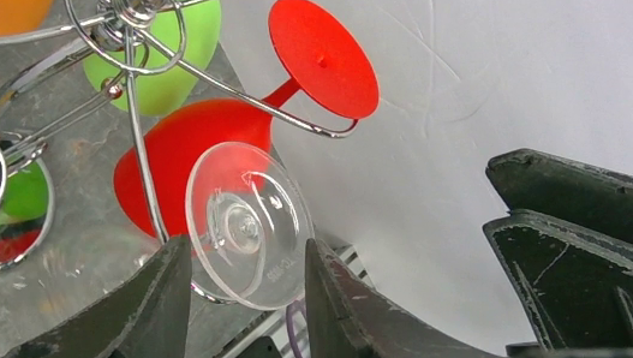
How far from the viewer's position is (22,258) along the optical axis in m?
0.43

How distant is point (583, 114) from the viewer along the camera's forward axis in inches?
20.95

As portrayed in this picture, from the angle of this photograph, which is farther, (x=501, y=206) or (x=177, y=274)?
(x=501, y=206)

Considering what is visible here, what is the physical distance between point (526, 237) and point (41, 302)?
43.3cm

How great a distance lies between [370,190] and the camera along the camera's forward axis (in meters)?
0.70

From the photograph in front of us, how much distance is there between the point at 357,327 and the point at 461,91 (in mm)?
536

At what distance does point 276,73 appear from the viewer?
708 mm

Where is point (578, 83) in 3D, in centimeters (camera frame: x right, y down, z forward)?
(24.7, -9.1, 52.5)

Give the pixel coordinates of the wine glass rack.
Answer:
(137, 0)

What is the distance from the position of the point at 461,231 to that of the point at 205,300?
1.041 feet

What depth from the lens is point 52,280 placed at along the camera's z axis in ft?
1.48

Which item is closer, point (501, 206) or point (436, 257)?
point (501, 206)

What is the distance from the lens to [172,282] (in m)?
0.11

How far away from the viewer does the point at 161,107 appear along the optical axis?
0.36 m

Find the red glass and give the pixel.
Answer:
(189, 157)

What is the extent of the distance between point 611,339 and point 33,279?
1.458ft

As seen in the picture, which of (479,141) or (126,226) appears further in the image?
(479,141)

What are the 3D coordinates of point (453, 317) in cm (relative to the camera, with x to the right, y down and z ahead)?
(17.8, 18.4, 70.8)

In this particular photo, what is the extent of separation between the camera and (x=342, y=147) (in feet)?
2.29
